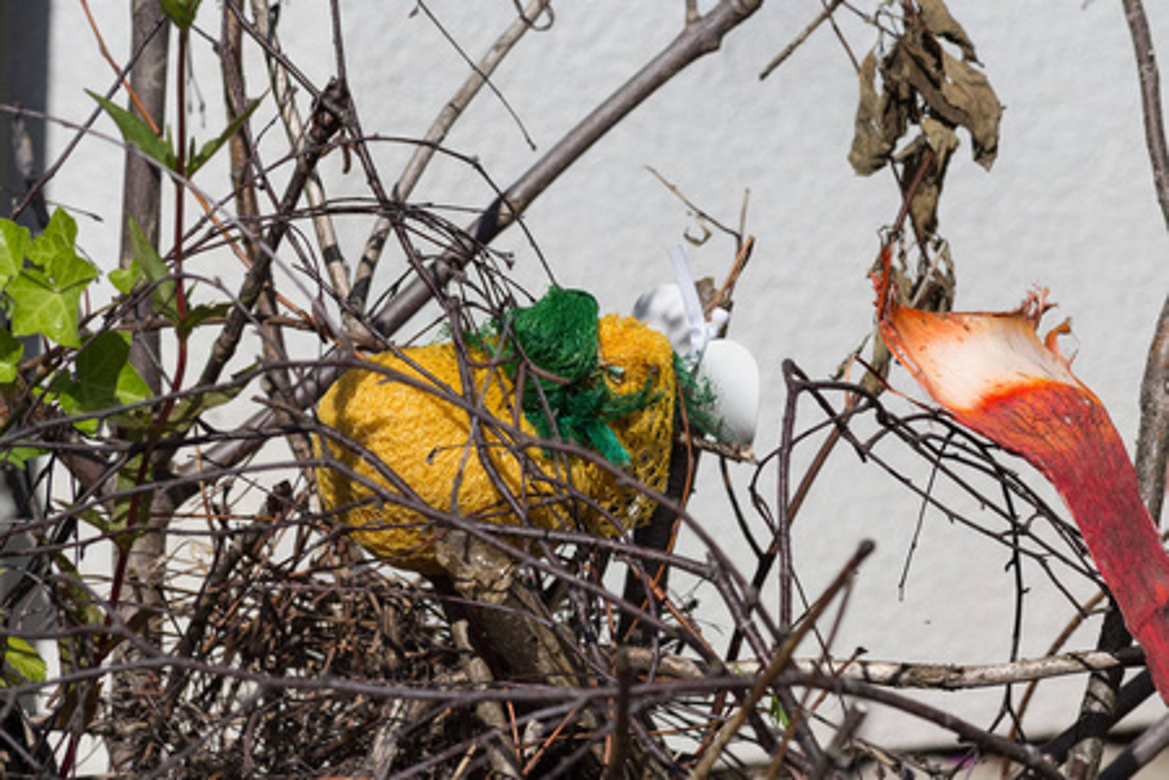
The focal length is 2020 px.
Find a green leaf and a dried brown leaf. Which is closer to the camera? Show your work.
Green leaf: at (154, 271), depth ≈ 79.6 cm
Dried brown leaf: at (876, 123), depth ≈ 99.9 cm
Depths: 79.6 < 99.9
Closer: green leaf
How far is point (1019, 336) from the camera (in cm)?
87.9
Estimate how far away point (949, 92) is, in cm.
98.8
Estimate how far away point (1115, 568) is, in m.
0.80
